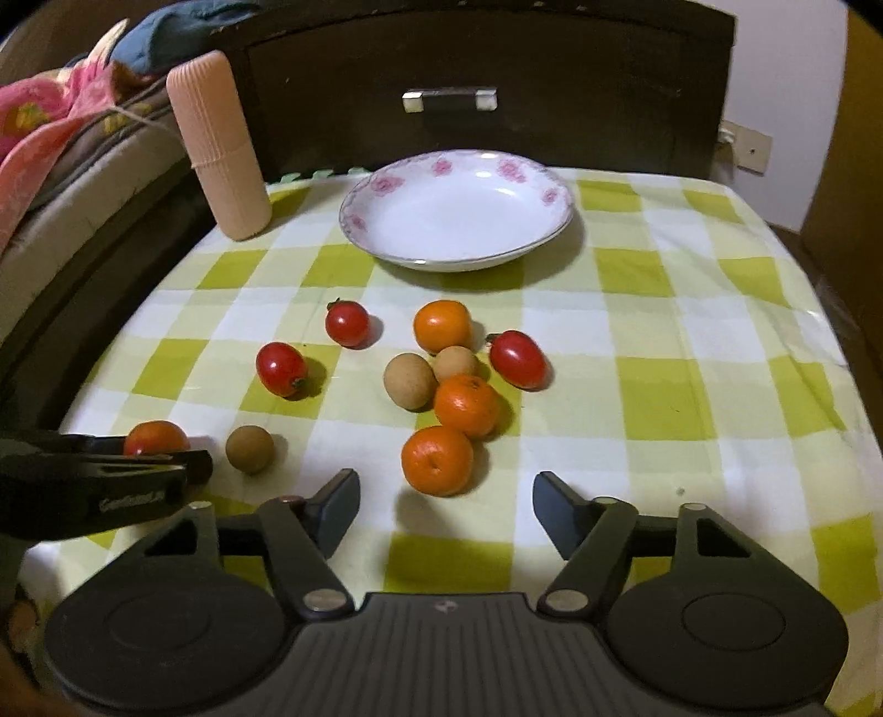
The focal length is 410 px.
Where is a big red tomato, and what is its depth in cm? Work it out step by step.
Position in the image: (516, 357)
Edges: (510, 330), (525, 389)
Size in the image = sqrt((525 - 510)^2 + (389 - 330)^2) = 61 px
True size: about 3.3 cm
Depth = focal length * true size / size in the image = 410 * 3.3 / 61 = 22.2 cm
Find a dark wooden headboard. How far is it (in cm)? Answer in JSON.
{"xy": [621, 85], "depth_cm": 28.9}
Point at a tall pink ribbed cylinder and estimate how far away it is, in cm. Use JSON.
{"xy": [203, 95], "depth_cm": 23.0}
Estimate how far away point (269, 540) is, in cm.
7.4
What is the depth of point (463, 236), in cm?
31.1
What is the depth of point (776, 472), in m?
0.17
